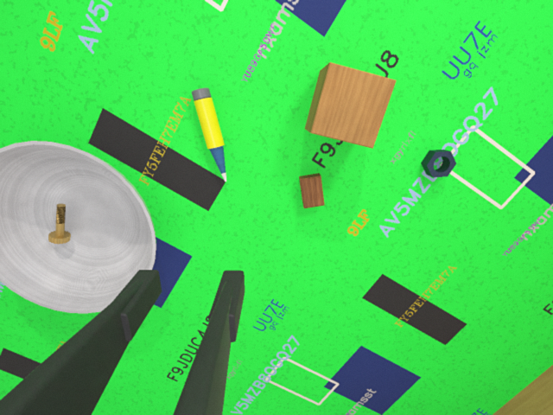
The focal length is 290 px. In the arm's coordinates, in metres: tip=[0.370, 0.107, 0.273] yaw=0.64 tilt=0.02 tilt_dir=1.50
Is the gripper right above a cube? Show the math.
Cube: pixel (349, 105)
Going straight down, the gripper lands at: (238, 184)
Error right in the picture ≈ 0.098 m
Error up in the picture ≈ 0.080 m
Picture right, in the arm's axes = (cos(yaw), sin(yaw)) = (cos(0.64), sin(0.64)) = (0.802, 0.597)
Picture up, in the arm's axes = (-sin(yaw), cos(yaw)) = (-0.597, 0.802)
Move = error right · picture right + error up · picture up = 0.098 · (0.802, 0.597) + 0.080 · (-0.597, 0.802) = (0.031, 0.123) m
Goal = tip + move = (0.370, 0.107) + (0.031, 0.123) = (0.401, 0.230) m
Length of the move = √(0.031² + 0.123²) = 0.127 m
Lined up (within 0.02 m)? 0.127 ≥ 0.02, so no
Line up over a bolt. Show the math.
Bolt: pixel (60, 227)
Going straight down, the gripper lands at: (238, 184)
Error right in the picture ≈ -0.186 m
Error up in the picture ≈ -0.044 m
Picture right, in the arm's axes = (cos(yaw), sin(yaw)) = (cos(0.64), sin(0.64)) = (0.802, 0.597)
Picture up, in the arm's axes = (-sin(yaw), cos(yaw)) = (-0.597, 0.802)
Move = error right · picture right + error up · picture up = -0.186 · (0.802, 0.597) + (-0.044) · (-0.597, 0.802) = (-0.123, -0.146) m
Goal = tip + move = (0.370, 0.107) + (-0.123, -0.146) = (0.247, -0.039) m
Length of the move = √((-0.123)² + (-0.146)²) = 0.191 m
Lined up before the move (within 0.02 m)? 0.191 ≥ 0.02, so no
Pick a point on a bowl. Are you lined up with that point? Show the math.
Bowl: pixel (89, 220)
Going straight down, the gripper lands at: (238, 184)
Error right in the picture ≈ -0.164 m
Error up in the picture ≈ -0.041 m
Picture right, in the arm's axes = (cos(yaw), sin(yaw)) = (cos(0.64), sin(0.64)) = (0.802, 0.597)
Picture up, in the arm's axes = (-sin(yaw), cos(yaw)) = (-0.597, 0.802)
Move = error right · picture right + error up · picture up = -0.164 · (0.802, 0.597) + (-0.041) · (-0.597, 0.802) = (-0.107, -0.131) m
Goal = tip + move = (0.370, 0.107) + (-0.107, -0.131) = (0.263, -0.024) m
Length of the move = √((-0.107)² + (-0.131)²) = 0.169 m
Lined up (within 0.02 m)? 0.169 ≥ 0.02, so no
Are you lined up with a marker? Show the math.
Marker: pixel (210, 126)
Going straight down, the gripper lands at: (238, 184)
Error right in the picture ≈ -0.022 m
Error up in the picture ≈ 0.060 m
Picture right, in the arm's axes = (cos(yaw), sin(yaw)) = (cos(0.64), sin(0.64)) = (0.802, 0.597)
Picture up, in the arm's axes = (-sin(yaw), cos(yaw)) = (-0.597, 0.802)
Move = error right · picture right + error up · picture up = -0.022 · (0.802, 0.597) + 0.060 · (-0.597, 0.802) = (-0.053, 0.035) m
Goal = tip + move = (0.370, 0.107) + (-0.053, 0.035) = (0.317, 0.142) m
Length of the move = √((-0.053)² + 0.035²) = 0.064 m
Lined up (within 0.02 m)? 0.064 ≥ 0.02, so no
